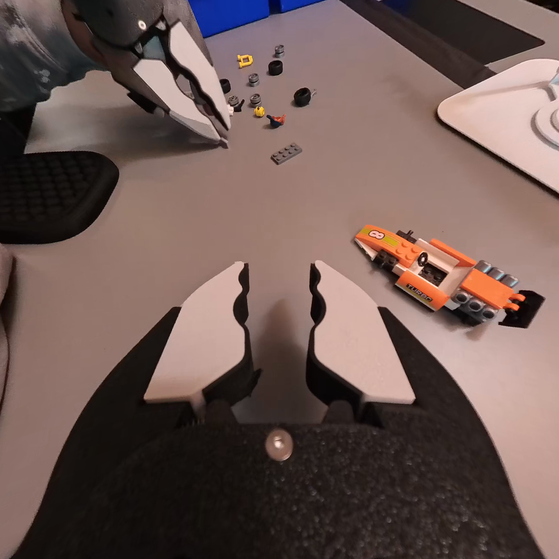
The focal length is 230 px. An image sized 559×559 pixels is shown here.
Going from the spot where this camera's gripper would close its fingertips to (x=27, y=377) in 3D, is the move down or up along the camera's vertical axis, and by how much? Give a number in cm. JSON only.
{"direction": "down", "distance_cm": 8.7}

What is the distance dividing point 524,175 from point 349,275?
18.8 centimetres

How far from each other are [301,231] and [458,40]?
0.374m

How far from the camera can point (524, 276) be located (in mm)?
174

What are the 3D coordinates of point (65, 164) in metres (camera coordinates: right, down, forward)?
(-0.251, -0.135, 0.275)

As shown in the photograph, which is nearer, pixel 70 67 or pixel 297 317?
pixel 297 317

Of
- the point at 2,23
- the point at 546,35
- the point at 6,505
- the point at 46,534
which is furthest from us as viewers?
the point at 546,35

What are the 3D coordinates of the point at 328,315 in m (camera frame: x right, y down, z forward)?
(0.019, 0.014, 0.089)

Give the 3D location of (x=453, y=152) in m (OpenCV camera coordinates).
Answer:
(0.174, -0.126, 0.234)

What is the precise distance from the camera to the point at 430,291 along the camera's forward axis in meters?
0.161

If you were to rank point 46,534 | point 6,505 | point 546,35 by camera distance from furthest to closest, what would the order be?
point 546,35, point 6,505, point 46,534

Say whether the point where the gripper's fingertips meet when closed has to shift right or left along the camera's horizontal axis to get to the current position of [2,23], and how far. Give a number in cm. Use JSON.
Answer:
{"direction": "left", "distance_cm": 26.2}

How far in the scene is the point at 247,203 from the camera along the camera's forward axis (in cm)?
24.0

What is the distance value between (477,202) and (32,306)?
414 millimetres

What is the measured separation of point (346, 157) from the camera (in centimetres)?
25.1

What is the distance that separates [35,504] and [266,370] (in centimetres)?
16.7

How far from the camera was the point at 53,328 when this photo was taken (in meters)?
0.204

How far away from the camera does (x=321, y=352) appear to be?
0.244 ft

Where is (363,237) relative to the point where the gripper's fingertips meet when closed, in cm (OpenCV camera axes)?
(7.0, -2.6, 4.9)

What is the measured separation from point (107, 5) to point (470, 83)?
379mm

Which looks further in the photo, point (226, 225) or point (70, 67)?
point (70, 67)

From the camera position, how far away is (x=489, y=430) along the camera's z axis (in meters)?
0.138

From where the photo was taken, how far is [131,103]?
0.358 metres

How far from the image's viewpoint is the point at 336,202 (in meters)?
0.226

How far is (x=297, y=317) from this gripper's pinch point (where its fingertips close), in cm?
5.5

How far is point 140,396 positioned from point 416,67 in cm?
44.7

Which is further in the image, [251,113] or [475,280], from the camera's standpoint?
[251,113]
